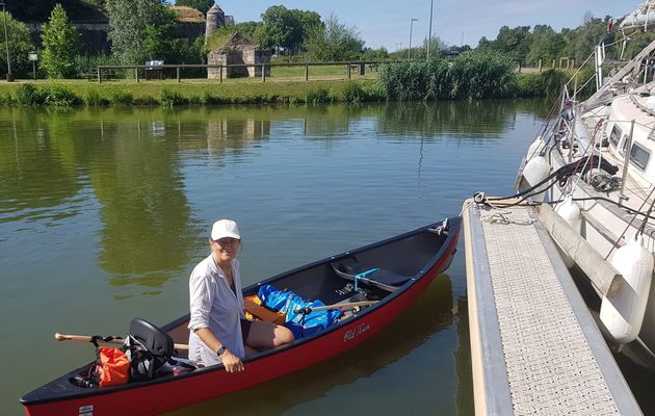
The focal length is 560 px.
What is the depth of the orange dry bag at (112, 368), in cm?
457.0
